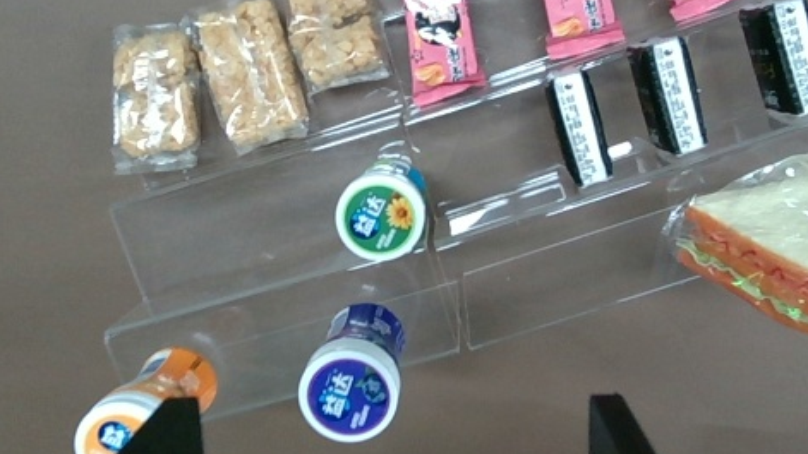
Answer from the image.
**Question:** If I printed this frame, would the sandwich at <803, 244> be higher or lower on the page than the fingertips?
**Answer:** The sandwich at <803, 244> is higher in the frame.

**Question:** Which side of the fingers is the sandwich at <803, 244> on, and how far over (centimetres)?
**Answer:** Measured left/right from the fingertips, the sandwich at <803, 244> sits 19.9 centimetres right.

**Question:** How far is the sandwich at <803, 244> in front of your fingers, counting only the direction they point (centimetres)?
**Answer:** In the gripper's forward direction, the gap from the tips to the sandwich at <803, 244> measures 19.3 centimetres.

